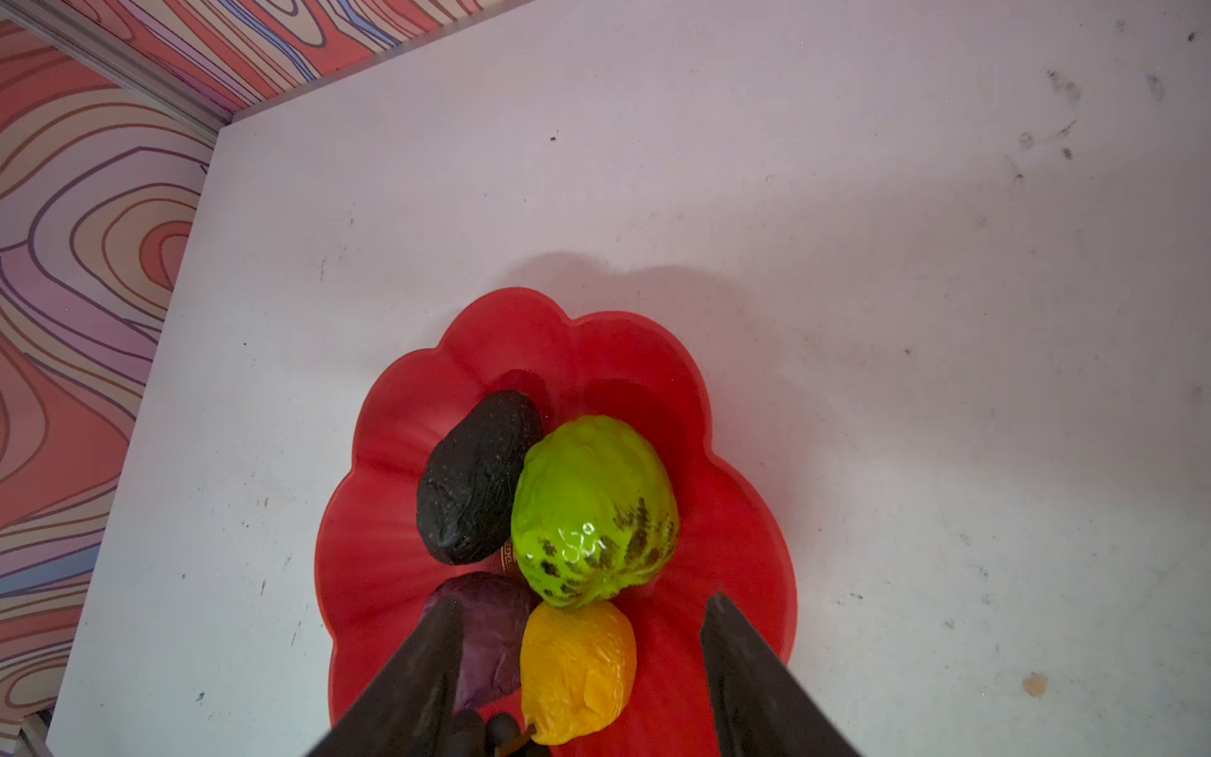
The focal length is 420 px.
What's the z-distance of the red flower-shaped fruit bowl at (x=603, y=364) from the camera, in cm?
about 21.6 cm
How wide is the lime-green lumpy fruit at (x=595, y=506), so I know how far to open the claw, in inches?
about 2.6 in
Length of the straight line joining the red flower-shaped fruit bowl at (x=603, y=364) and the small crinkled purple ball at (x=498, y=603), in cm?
about 12.3 cm
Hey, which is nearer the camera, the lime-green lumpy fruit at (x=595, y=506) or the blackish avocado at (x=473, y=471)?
the lime-green lumpy fruit
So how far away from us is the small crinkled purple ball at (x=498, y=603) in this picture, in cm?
about 21.1 cm
